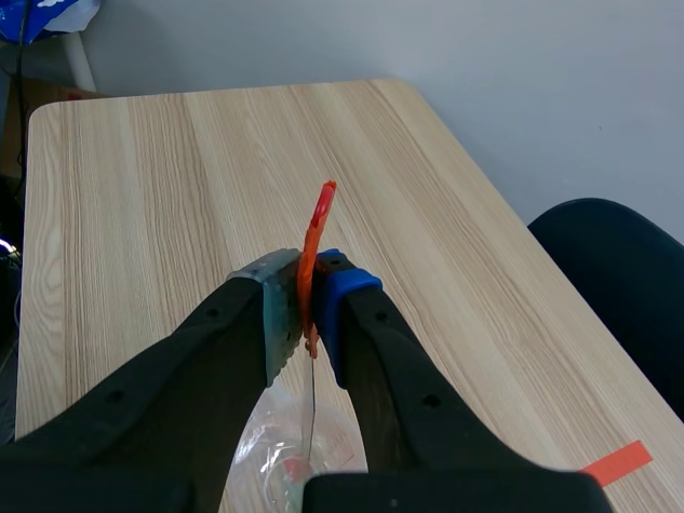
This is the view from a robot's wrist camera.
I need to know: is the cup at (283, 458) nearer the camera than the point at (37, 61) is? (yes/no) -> Yes.
